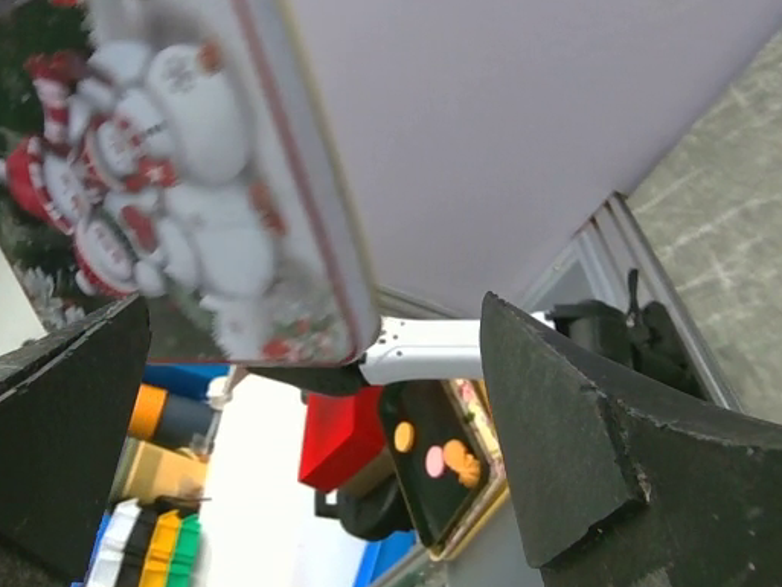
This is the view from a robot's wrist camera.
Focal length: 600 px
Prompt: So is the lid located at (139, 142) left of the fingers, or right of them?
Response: Left.

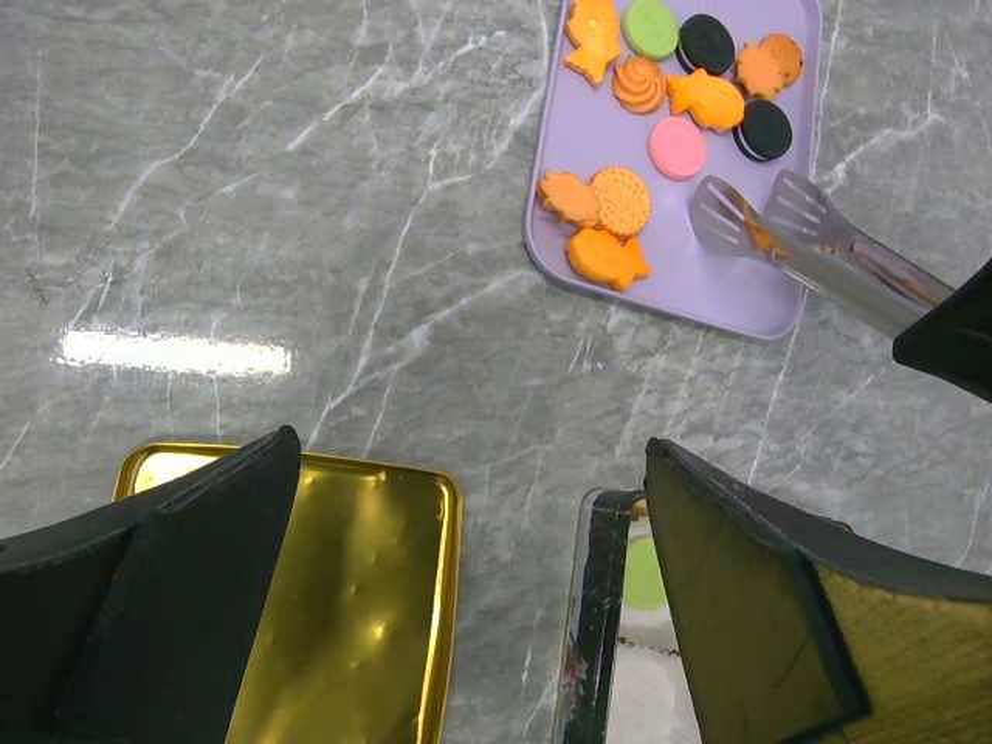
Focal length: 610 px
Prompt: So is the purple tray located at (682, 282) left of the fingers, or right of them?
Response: Right.

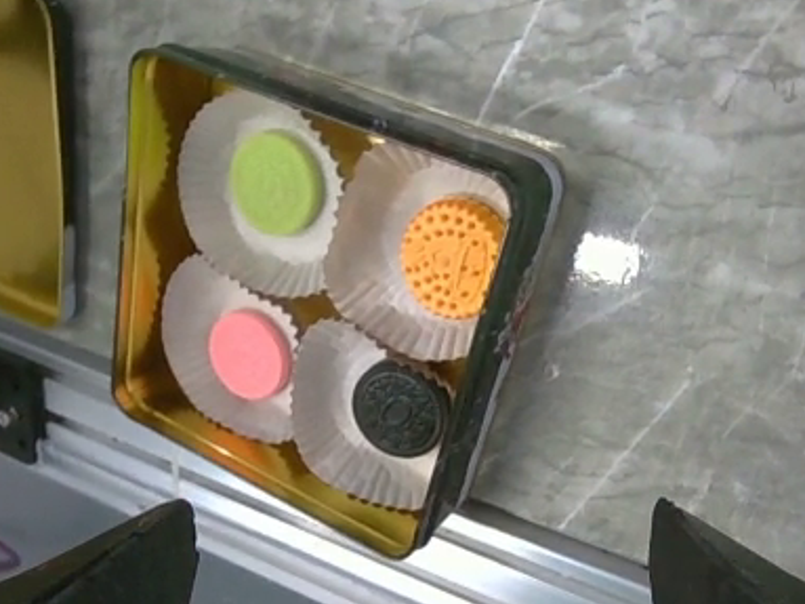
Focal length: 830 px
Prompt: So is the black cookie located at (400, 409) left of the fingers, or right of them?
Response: Left.

